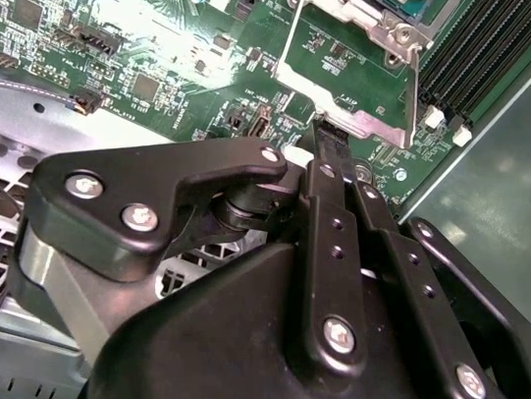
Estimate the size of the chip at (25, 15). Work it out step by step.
Physical span ≈ 1.2 cm
Edges: (22, 25), (30, 1)
Span in pixels = √((30 − 22)² + (25 − 1)²) = 25 px
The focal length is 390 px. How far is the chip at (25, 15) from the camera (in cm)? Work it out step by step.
Depth = focal length × physical span ÷ span in pixels = 390 × 1.2 ÷ 25 = 18.7 cm
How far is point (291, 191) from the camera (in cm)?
11.7
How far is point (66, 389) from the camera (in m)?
0.189
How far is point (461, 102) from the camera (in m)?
0.205
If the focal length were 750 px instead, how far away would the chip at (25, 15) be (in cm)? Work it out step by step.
Depth = focal length × physical span ÷ span in pixels = 750 × 1.2 ÷ 25 = 36.0 cm
